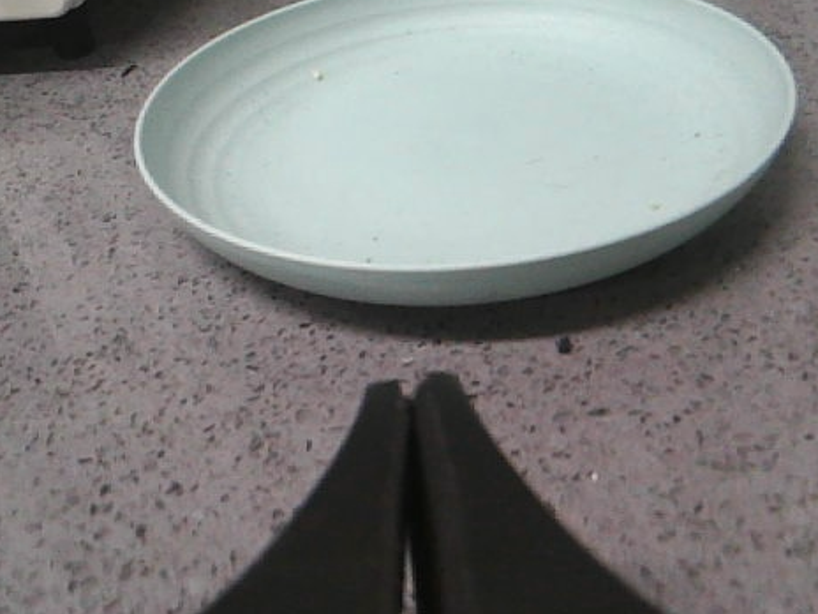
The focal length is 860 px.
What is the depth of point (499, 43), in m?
0.35
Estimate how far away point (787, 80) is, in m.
0.25
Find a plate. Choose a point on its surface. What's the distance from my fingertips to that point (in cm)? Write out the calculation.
Where the fingertips would meet: at (424, 442), depth ≈ 11.7 cm
Plate: at (453, 138), depth ≈ 29.5 cm
Ahead = object depth - fingertip depth = 29.5 - 11.7 = 17.8 cm
Right of the fingertips ≈ 1.1 cm
Down from the fingertips ≈ -5.5 cm
Total distance = sqrt(ahead^2 + right^2 + down^2) = sqrt(17.8^2 + 1.1^2 + (-5.5)^2) = 18.7 cm
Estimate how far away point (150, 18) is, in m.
0.44
